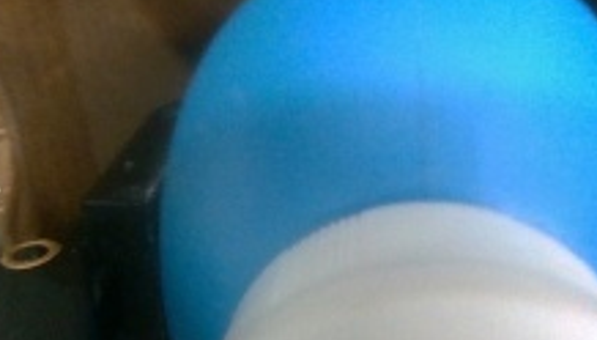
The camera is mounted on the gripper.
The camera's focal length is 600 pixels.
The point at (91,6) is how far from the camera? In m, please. Depth: 0.090 metres.
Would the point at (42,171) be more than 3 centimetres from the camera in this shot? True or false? true
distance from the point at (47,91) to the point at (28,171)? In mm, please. Around 17 millimetres, point to point.
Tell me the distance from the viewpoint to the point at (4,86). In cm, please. The point at (4,86) sits about 6.8 centimetres away.
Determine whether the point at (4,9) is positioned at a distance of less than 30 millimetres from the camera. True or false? false
